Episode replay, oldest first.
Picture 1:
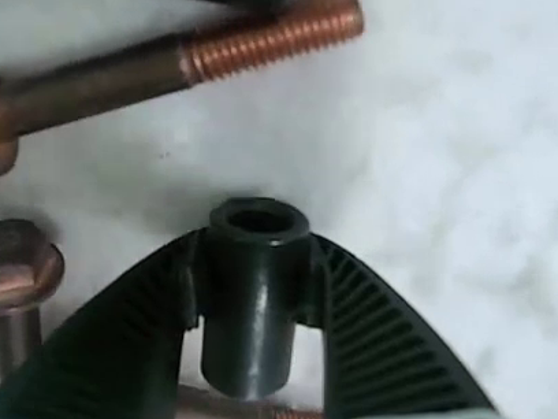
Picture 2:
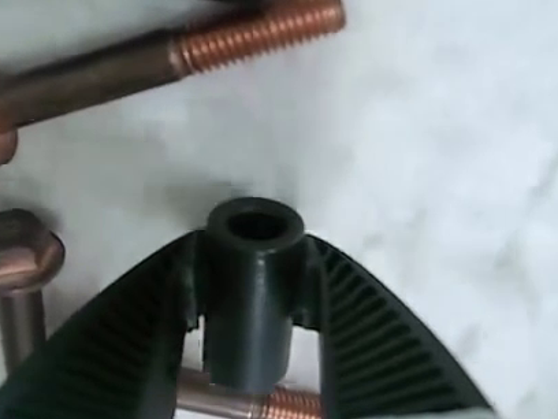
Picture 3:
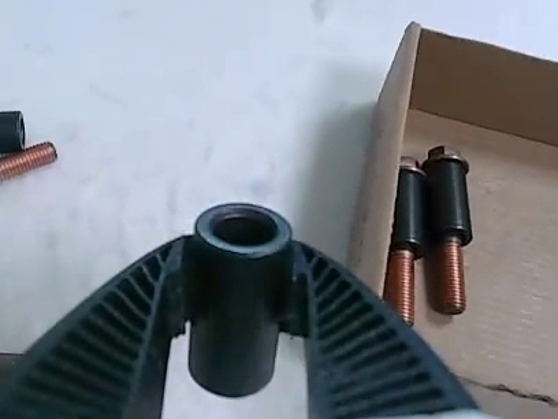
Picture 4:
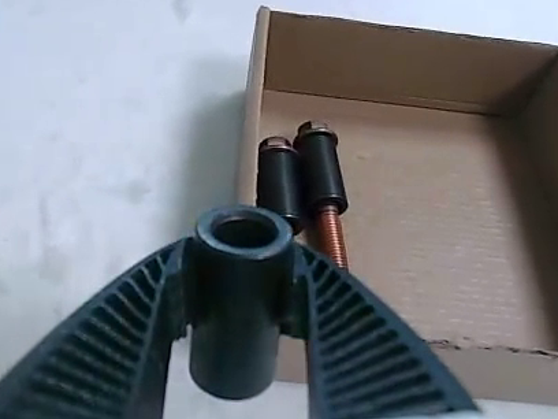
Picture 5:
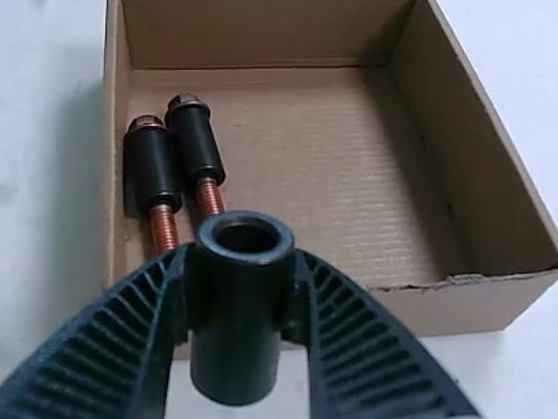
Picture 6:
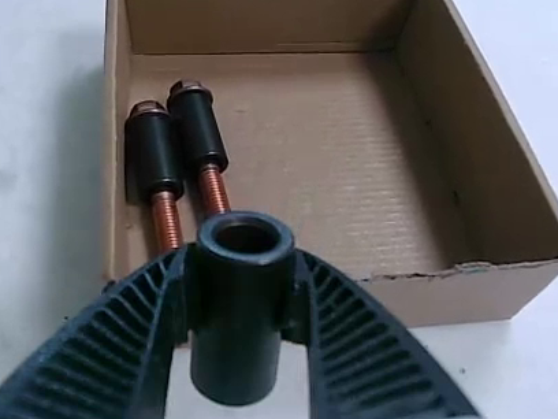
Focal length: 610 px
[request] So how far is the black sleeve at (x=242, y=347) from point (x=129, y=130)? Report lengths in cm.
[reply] 15.4 centimeters
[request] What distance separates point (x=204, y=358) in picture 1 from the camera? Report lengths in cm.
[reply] 13.2 centimeters
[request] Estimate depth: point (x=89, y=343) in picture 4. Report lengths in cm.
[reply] 10.0 centimeters
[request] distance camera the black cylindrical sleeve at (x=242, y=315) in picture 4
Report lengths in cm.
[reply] 12.8 centimeters
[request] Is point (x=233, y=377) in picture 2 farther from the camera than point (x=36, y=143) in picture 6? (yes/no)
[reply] no
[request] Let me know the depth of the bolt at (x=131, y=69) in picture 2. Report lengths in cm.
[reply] 11.1 centimeters
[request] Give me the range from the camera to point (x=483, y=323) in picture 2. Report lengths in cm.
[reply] 14.5 centimeters
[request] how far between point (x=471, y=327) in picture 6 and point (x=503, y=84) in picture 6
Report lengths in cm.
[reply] 14.1 centimeters
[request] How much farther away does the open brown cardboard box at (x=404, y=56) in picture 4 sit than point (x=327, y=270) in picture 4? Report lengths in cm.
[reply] 17.3 centimeters
